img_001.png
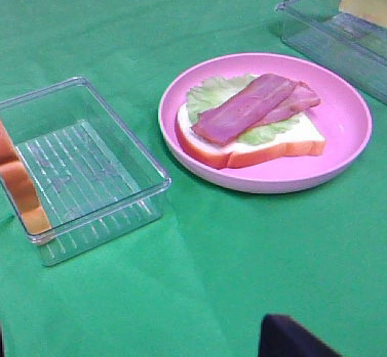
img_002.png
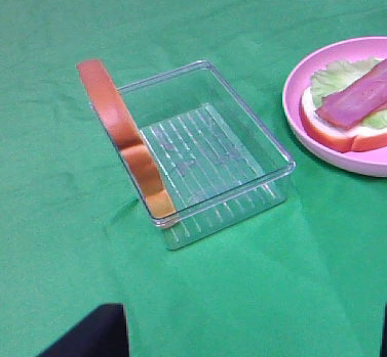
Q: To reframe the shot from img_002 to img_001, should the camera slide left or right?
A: right
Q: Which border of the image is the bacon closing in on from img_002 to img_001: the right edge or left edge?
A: left edge
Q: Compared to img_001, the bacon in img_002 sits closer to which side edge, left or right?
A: right
